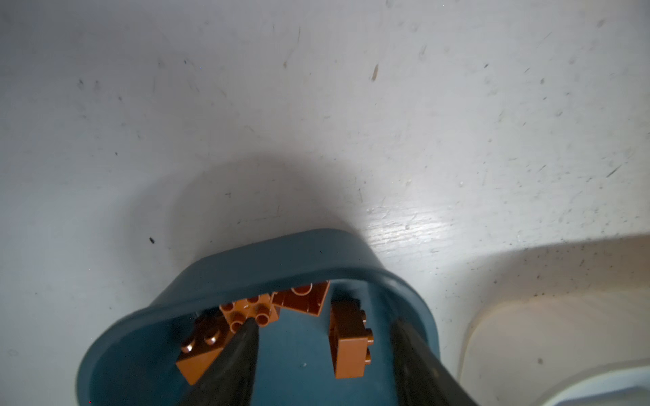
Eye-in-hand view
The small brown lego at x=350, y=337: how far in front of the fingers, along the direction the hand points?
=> 0.030 m.
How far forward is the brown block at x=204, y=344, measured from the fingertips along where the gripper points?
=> 0.028 m.
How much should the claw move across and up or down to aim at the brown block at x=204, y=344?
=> 0.073 m to the left / 0.052 m down.
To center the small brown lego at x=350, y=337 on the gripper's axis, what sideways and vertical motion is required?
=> 0.018 m to the right / 0.049 m down.
